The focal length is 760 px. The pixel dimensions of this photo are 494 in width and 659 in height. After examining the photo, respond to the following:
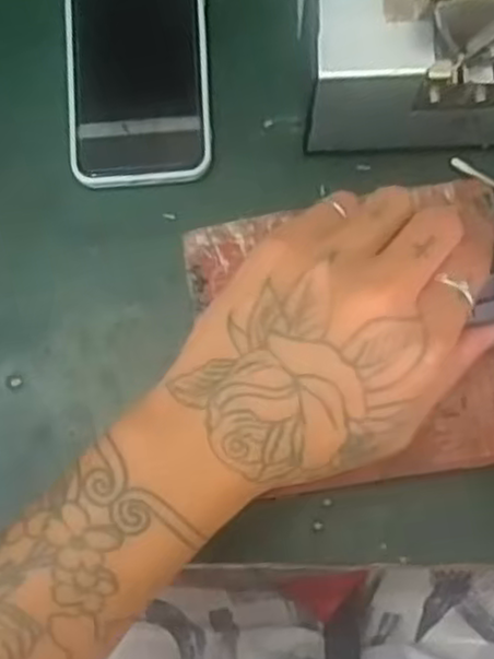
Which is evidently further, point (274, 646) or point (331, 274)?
point (274, 646)

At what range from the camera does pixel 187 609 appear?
535 millimetres

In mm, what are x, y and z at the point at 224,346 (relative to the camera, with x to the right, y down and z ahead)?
(-9, 7, 287)

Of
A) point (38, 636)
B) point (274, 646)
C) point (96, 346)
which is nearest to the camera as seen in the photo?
point (38, 636)

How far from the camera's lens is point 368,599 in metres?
0.578

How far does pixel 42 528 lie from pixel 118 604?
0.041 m

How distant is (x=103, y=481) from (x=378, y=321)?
116 millimetres

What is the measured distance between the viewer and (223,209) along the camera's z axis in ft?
1.340

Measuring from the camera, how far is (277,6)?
16.85 inches

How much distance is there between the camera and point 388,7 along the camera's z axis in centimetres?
33.9

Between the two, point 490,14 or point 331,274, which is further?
point 490,14

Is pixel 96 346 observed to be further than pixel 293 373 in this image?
Yes

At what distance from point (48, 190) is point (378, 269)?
8.19 inches

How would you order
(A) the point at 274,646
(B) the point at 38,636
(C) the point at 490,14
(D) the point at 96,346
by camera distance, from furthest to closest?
(A) the point at 274,646 → (D) the point at 96,346 → (C) the point at 490,14 → (B) the point at 38,636

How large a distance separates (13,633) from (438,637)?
0.359 meters

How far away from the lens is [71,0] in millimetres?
423

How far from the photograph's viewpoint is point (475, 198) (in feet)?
1.198

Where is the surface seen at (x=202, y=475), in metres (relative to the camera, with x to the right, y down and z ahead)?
(-0.017, 0.055, 0.279)

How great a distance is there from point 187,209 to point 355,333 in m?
0.167

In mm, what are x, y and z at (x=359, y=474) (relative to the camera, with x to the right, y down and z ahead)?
(51, 66, 344)

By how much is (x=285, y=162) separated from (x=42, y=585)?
0.823 feet

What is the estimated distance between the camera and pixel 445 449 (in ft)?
1.128

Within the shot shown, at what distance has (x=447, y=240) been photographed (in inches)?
11.63
